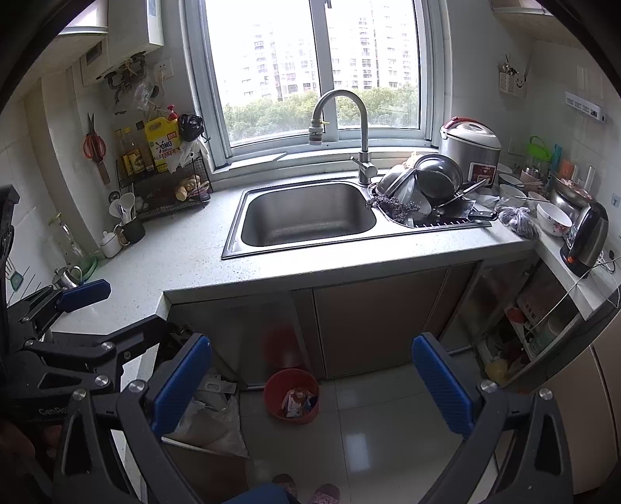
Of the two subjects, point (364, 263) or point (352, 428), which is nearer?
point (364, 263)

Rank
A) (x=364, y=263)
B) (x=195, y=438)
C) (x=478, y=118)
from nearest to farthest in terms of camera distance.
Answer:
(x=364, y=263) < (x=195, y=438) < (x=478, y=118)

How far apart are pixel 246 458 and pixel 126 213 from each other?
1.044 metres

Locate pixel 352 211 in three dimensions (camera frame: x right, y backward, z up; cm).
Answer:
(15.0, -83.4, 14.5)

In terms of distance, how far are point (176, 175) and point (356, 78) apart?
2.664 feet

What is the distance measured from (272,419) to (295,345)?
45.5 cm

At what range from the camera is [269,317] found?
58.3 centimetres

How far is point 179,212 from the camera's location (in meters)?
0.782

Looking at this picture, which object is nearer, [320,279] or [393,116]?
[320,279]

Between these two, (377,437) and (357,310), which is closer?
(357,310)

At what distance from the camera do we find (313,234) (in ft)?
2.893

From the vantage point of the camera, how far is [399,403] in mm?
832

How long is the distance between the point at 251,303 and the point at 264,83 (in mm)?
801

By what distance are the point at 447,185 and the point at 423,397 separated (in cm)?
87.9

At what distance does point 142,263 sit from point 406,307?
776mm

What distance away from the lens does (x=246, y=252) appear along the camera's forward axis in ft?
1.769

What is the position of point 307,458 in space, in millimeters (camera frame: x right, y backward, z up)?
(-14, -682, -814)

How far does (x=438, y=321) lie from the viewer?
0.719 m

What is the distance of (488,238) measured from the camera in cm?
49.3

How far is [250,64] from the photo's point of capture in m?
0.681

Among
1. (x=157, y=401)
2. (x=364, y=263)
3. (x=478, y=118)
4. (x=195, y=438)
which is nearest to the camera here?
(x=157, y=401)

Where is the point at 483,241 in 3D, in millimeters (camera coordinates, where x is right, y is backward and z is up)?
(438, -489, 33)

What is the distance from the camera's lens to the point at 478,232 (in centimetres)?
51.5
